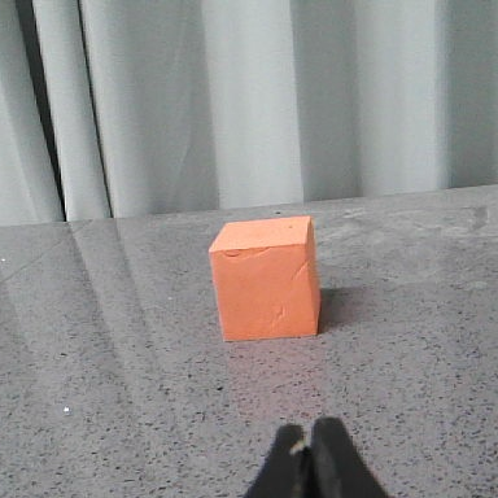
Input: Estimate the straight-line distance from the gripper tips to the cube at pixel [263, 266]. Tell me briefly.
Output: Approximately 0.273m.
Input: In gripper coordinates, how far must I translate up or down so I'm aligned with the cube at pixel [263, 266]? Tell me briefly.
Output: The gripper should go 0.047m down.
